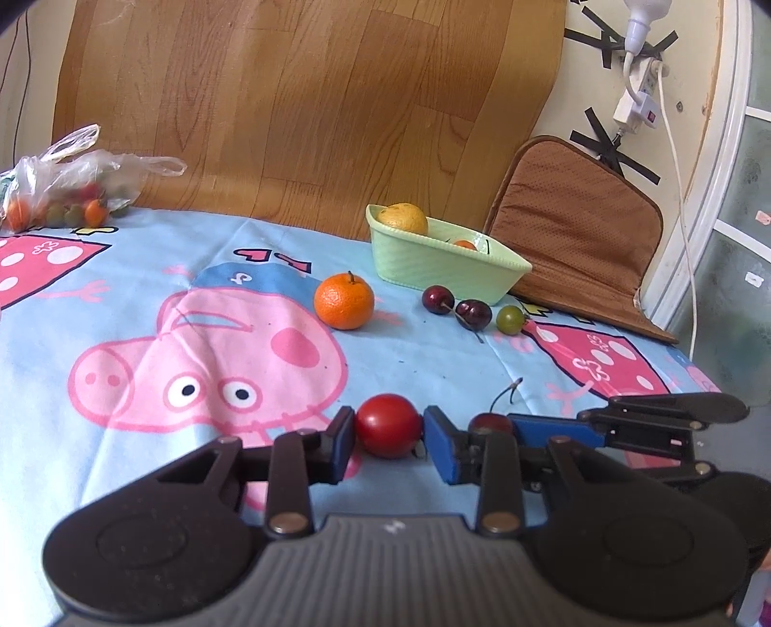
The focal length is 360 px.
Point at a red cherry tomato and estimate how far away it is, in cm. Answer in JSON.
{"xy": [389, 427], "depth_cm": 14.4}
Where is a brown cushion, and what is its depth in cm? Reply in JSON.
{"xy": [587, 231], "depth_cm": 52.3}
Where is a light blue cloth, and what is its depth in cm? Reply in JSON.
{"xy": [193, 253], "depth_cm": 28.6}
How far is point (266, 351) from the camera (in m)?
0.20
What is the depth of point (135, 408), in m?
0.13
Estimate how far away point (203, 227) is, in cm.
35.1
